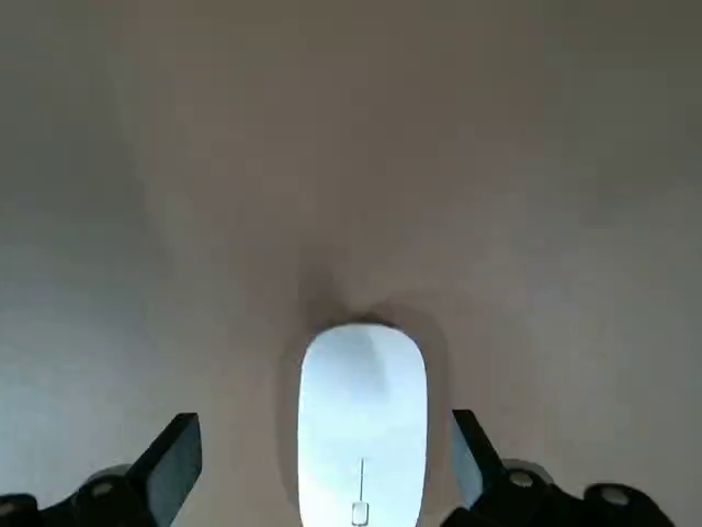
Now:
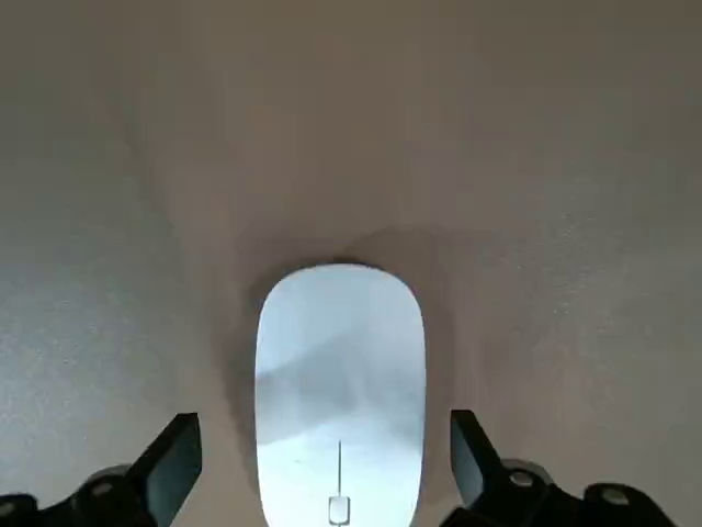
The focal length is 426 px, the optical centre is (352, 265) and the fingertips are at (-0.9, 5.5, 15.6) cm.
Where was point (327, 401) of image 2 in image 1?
[350, 430]
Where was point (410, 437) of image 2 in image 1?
[416, 456]
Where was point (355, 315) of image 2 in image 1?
[375, 365]
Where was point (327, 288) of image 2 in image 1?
[353, 343]
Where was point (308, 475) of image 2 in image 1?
[336, 486]
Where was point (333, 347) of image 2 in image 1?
[357, 389]
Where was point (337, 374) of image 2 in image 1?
[359, 410]
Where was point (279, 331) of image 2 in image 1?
[316, 377]
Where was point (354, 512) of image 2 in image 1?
[372, 515]
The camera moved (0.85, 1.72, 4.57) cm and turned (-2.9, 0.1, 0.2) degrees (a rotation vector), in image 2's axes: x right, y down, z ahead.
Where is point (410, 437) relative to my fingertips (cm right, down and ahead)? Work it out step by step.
In image 1: (416, 456)
Lens distortion: small
Without the rotation = (416, 456) rotated by (2.9, -0.1, -0.2) degrees = (415, 430)
Parallax in y = 430 - 437 = -7 px, too small to triangulate
Depth: about 14.4 cm
Right of the camera = (x - centre x) * depth / focal length = (410 - 352) * 14.4 / 426 = 2.0 cm
Down from the camera = (y - centre y) * depth / focal length = (437 - 265) * 14.4 / 426 = 5.8 cm
From the fingertips = (right, down, depth) - fingertips = (2.0, 5.8, 14.4) - (-0.9, 5.5, 15.6) = (2.9, 0.3, -1.2) cm
Between the fingers? maybe
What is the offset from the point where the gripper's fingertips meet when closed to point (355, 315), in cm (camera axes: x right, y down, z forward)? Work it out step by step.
In image 1: (375, 365)
Lens distortion: small
Without the rotation = (375, 365) rotated by (2.9, -0.1, -0.2) degrees = (374, 342)
Parallax in y = 342 - 315 = 27 px
Pixels from centre = 342 - 265 = 77 px
Depth = (focal length * move down - pixels from centre * move ahead) / parallax = (426 * 1.72 - 77 * 4.57) / 27 = (732.72 - 351.89) / 27 = 380.83 / 27 = 14.1 cm
Right of the camera = (x - centre x) * depth / focal length = (355 - 352) * 14.1 / 426 = 0.1 cm
Down from the camera = (y - centre y) * depth / focal length = (315 - 265) * 14.1 / 426 = 1.7 cm
From the fingertips = (right, down, depth) - fingertips = (0.1, 1.7, 14.1) - (-0.9, 5.5, 15.6) = (1.0, -3.8, -1.5) cm
Between the fingers? no
